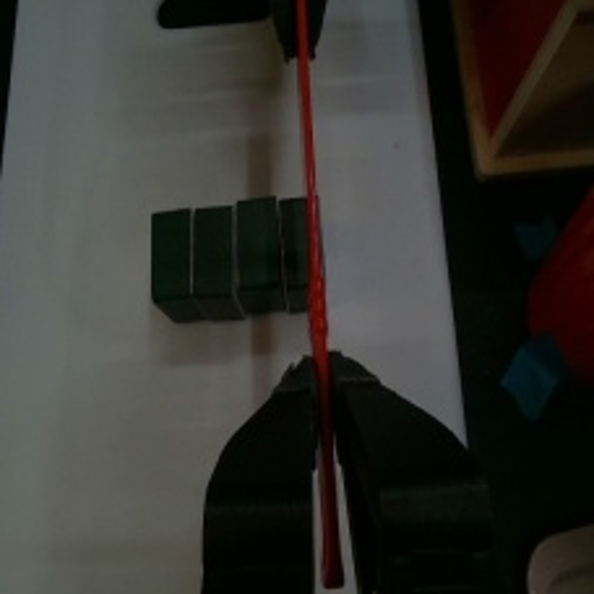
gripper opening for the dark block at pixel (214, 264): 2 centimetres.
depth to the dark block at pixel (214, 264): 20 centimetres.
